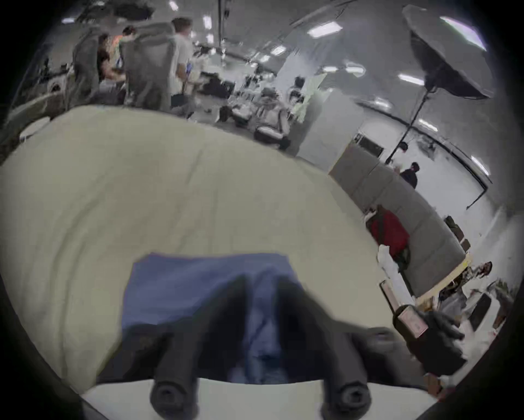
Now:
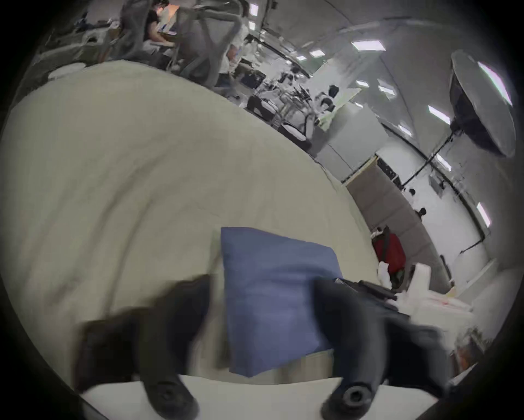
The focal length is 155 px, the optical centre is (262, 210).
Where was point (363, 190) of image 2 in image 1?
[348, 173]
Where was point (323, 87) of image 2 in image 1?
[289, 81]
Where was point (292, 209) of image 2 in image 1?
[239, 217]
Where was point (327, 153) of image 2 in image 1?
[308, 145]
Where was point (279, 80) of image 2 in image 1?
[245, 85]
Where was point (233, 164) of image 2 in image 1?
[168, 186]
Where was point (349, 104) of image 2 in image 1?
[318, 91]
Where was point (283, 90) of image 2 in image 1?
[252, 93]
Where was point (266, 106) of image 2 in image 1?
[237, 113]
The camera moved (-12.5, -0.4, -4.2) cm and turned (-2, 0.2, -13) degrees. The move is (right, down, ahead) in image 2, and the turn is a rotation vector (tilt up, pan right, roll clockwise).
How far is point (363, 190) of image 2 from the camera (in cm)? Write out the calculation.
In image 1: (348, 173)
Lens distortion: too large to triangulate
Estimated depth ≈ 106.7 cm
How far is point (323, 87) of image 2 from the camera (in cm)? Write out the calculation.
In image 1: (289, 81)
Lens distortion: too large to triangulate
Estimated depth ≈ 405.6 cm
